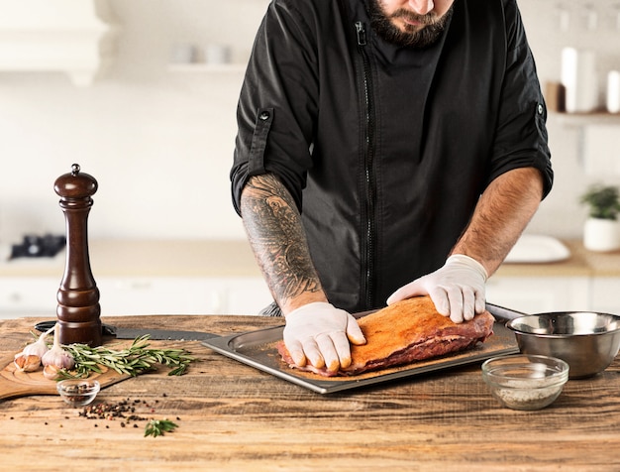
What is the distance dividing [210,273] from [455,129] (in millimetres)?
1762

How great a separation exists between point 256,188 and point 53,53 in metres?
2.25

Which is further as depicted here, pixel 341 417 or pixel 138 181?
pixel 138 181

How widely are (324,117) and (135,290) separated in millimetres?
1848

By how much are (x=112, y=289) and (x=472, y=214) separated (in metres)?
2.00

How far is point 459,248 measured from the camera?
2.11 metres

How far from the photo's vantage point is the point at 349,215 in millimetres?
2283

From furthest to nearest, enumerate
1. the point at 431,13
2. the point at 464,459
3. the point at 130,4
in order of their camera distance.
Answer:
the point at 130,4 > the point at 431,13 > the point at 464,459

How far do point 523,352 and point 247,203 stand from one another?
0.75 m

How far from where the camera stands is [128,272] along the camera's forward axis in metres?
3.79

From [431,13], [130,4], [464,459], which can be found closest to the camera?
[464,459]

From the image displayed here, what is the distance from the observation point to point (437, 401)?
145 cm

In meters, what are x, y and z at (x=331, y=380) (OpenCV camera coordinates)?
(0.04, 0.25, 1.52)

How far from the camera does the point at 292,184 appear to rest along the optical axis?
212 cm

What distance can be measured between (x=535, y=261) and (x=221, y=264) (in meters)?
1.34

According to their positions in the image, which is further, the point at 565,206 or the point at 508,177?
the point at 565,206

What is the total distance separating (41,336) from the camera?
1705mm

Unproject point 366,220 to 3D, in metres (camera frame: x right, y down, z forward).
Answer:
(0.15, -0.04, 2.27)

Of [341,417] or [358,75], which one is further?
[358,75]

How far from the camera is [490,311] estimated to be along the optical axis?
1942mm

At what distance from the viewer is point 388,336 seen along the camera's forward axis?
1.60 meters

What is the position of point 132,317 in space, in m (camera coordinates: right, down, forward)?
(-0.41, 0.19, 2.06)

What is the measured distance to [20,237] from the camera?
14.5 feet
